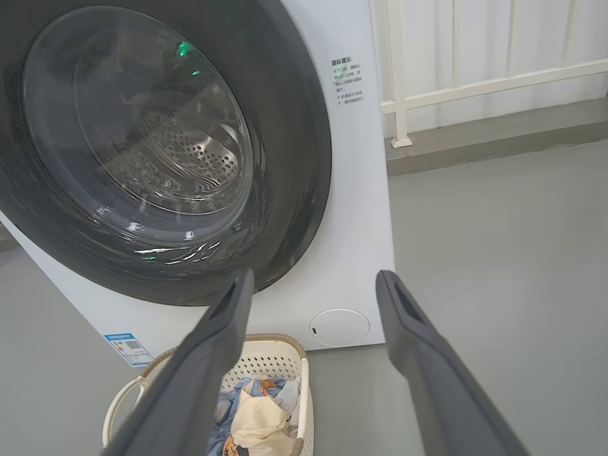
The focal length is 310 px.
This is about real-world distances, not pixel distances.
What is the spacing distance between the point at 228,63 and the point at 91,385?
2.438ft

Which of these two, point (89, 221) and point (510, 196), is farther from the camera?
point (510, 196)

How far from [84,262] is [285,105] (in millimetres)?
383

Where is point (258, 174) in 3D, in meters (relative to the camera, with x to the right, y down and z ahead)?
(-0.056, -0.064, 0.373)

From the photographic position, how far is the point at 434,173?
109.9 centimetres

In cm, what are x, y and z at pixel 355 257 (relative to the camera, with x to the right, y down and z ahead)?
(7.5, 4.3, 45.9)

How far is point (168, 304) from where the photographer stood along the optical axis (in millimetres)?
486

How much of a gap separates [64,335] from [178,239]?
0.657 meters

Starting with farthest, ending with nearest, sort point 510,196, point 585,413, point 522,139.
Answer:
point 522,139 > point 510,196 > point 585,413

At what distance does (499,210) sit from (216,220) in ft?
2.505

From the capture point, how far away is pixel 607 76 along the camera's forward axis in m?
1.095

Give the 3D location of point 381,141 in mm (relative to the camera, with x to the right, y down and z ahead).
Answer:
(90, -101, 364)

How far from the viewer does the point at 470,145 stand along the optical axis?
1.071 m

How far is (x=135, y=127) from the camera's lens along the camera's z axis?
1.380ft

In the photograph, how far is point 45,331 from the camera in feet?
2.859

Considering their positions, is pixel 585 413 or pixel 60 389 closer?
pixel 585 413

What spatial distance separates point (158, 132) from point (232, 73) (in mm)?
174

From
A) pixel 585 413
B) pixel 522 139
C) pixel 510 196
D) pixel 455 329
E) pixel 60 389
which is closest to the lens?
pixel 585 413

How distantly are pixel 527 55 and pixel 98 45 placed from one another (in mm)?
1266

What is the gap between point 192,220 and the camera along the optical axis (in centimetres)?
48.3

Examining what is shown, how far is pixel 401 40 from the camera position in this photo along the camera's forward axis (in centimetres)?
100.6

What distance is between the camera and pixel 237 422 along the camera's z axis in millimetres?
437

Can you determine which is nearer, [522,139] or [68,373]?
[68,373]
